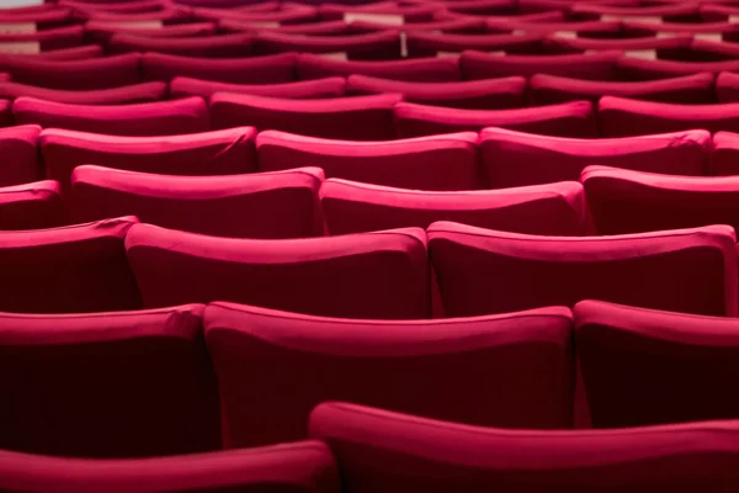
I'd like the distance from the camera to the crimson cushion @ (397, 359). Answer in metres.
Approximately 2.000 metres.
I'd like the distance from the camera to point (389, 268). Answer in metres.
Approximately 2.267 metres.
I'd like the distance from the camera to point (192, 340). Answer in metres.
Approximately 2.056 metres.
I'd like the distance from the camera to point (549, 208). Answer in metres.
Approximately 2.503 metres.
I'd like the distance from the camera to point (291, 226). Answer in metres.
Approximately 2.658 metres.
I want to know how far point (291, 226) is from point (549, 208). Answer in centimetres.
Approximately 47.6 centimetres.
